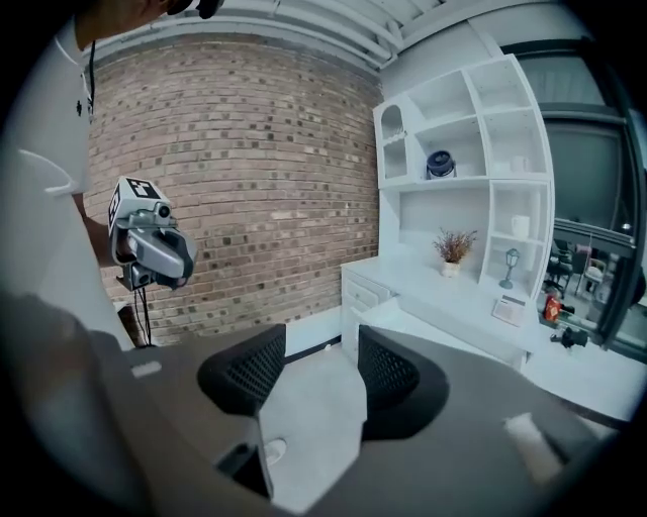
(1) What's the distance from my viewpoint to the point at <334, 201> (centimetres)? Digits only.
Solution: 101.4
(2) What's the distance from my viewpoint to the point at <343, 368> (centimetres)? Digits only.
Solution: 99.2
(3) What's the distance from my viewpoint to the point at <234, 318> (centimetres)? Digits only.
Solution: 83.2
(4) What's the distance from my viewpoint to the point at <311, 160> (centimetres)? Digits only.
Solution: 87.6
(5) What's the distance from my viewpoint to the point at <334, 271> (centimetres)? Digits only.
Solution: 113.1
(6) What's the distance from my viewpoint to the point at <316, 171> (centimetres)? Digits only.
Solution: 90.9
